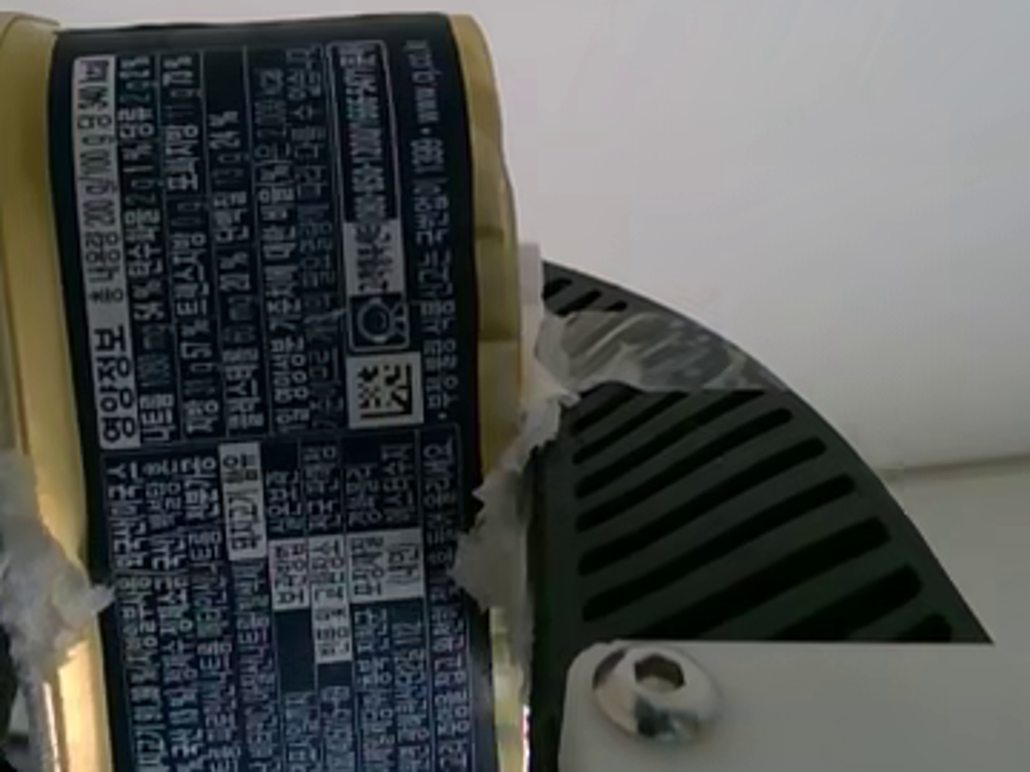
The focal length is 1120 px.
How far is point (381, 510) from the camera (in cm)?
10.1
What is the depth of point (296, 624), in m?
0.102
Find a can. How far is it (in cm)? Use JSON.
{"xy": [244, 227], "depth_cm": 9.7}
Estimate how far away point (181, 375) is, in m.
0.098
